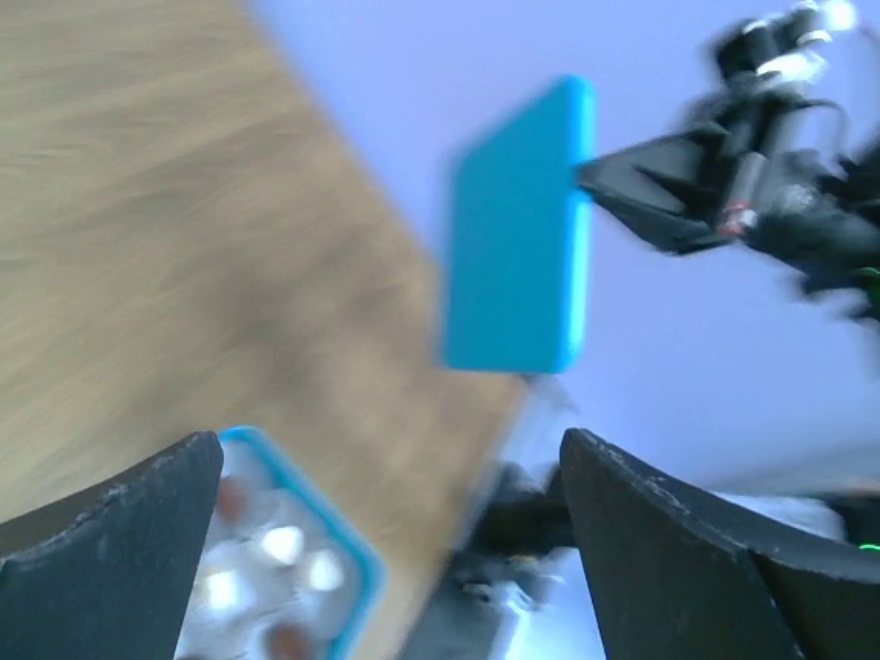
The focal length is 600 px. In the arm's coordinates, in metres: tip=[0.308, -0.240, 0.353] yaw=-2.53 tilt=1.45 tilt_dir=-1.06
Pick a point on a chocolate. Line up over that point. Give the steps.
Chocolate: pixel (288, 643)
Spot straight below the gripper: (29, 613)
Gap right in the picture ≈ 0.182 m
Gap up in the picture ≈ -0.005 m
Picture right, in the arm's axes = (cos(yaw), sin(yaw)) = (cos(-2.53), sin(-2.53)) = (-0.819, -0.574)
Picture up, in the arm's axes = (-sin(yaw), cos(yaw)) = (0.574, -0.819)
Move = gap right * picture right + gap up * picture up = 0.182 * (-0.819, -0.574) + (-0.005) * (0.574, -0.819) = (-0.152, -0.100) m
Target = tip + move = (0.308, -0.240) + (-0.152, -0.100) = (0.156, -0.340) m
Length of the move = sqrt((-0.152)^2 + (-0.100)^2) = 0.182 m
Lined up before the move (within 0.02 m)? 0.182 >= 0.02, so no
